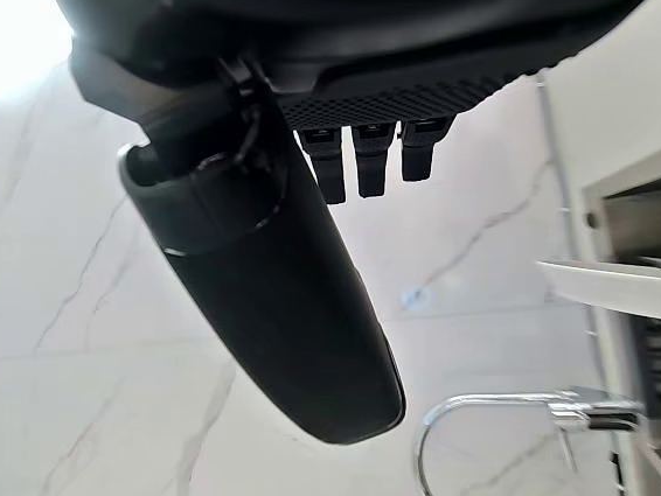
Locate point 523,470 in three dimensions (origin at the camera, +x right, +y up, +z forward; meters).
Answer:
(0.335, -0.387, 0.621)

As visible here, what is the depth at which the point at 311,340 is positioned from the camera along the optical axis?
0.225 ft

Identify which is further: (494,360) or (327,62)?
(494,360)

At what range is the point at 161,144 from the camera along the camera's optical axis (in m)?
0.05

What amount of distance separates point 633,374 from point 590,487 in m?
0.27

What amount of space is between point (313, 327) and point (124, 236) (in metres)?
1.03

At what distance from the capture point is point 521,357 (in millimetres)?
624

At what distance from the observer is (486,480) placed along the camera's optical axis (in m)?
0.64

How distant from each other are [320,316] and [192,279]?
25 millimetres

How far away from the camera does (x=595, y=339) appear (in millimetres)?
589

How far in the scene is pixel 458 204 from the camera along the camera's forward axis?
65.7cm

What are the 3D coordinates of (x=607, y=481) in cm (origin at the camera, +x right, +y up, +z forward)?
(45.1, -38.1, 58.1)

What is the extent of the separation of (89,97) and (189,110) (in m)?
0.02

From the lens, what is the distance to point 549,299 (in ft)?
2.00

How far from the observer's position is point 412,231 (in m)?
0.69

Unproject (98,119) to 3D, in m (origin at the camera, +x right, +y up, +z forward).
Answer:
(-0.657, 0.364, 0.975)

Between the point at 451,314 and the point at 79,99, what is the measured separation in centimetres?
117.2

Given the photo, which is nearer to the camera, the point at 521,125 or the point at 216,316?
the point at 216,316

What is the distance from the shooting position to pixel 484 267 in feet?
2.11

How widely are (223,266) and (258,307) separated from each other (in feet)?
0.03

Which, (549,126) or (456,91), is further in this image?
(549,126)
